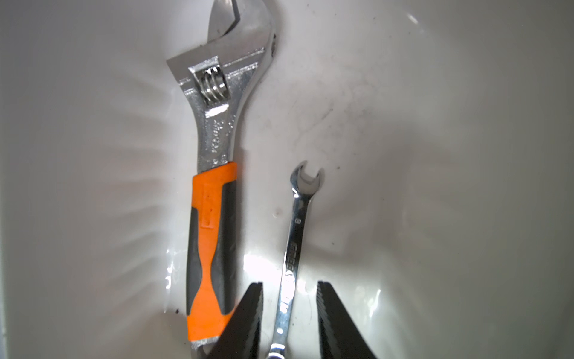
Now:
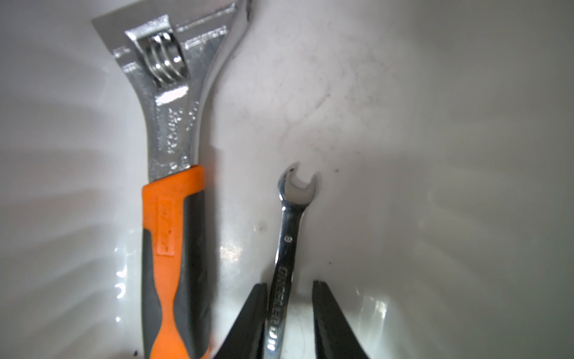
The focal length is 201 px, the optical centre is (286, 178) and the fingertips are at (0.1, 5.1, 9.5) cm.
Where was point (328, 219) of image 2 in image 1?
[330, 206]
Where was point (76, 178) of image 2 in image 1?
[143, 169]
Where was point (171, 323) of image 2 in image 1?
[208, 281]
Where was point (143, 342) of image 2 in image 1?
[186, 296]
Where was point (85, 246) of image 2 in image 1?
[148, 220]
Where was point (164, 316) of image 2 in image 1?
[204, 276]
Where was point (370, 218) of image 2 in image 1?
[363, 206]
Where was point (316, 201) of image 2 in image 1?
[320, 191]
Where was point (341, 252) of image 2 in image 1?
[340, 233]
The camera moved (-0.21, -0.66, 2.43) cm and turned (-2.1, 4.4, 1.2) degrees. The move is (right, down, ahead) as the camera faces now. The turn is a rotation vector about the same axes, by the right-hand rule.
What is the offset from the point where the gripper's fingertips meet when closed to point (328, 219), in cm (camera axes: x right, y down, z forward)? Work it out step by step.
Match in image 1: (330, 206)
Lens distortion: small
With the camera's turn undone = (330, 206) rotated by (2.1, -4.4, -1.2) degrees = (314, 197)
Shift in y = 197 - 219 = -22 px
Pixels from centre = 197 - 178 = 19 px
Depth = (focal length * move down - pixels from centre * move ahead) / shift = (201 * (-0.66) - 19 * 2.43) / (-22) = (-132.66 - 46.17) / (-22) = -178.83 / (-22) = 8.1 cm
Right of the camera = (x - centre x) * depth / focal length = (328 - 286) * 8.1 / 201 = 1.7 cm
Down from the camera = (y - centre y) * depth / focal length = (219 - 178) * 8.1 / 201 = 1.7 cm
From the fingertips = (right, down, depth) - fingertips = (1.7, 1.7, 8.1) - (0.1, 5.1, 9.5) = (1.6, -3.4, -1.4) cm
Between the fingers? no
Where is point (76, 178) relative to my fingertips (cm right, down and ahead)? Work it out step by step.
Match in image 1: (143, 169)
Lens distortion: small
With the camera's turn undone = (143, 169) rotated by (2.1, -4.4, -1.2) degrees = (118, 164)
Shift in x = 118 - 76 = 42 px
Pixels from centre = 118 - 286 = -168 px
Depth = (focal length * move right - pixels from centre * move ahead) / shift = (201 * (-0.21) - (-168) * 2.43) / 42 = (-42.21 - (-408.24)) / 42 = 366.03 / 42 = 8.7 cm
Right of the camera = (x - centre x) * depth / focal length = (76 - 286) * 8.7 / 201 = -9.1 cm
Down from the camera = (y - centre y) * depth / focal length = (178 - 178) * 8.7 / 201 = 0.0 cm
From the fingertips = (right, down, depth) - fingertips = (-9.1, 0.0, 8.7) - (0.1, 5.1, 9.5) = (-9.2, -5.1, -0.8) cm
Between the fingers? no
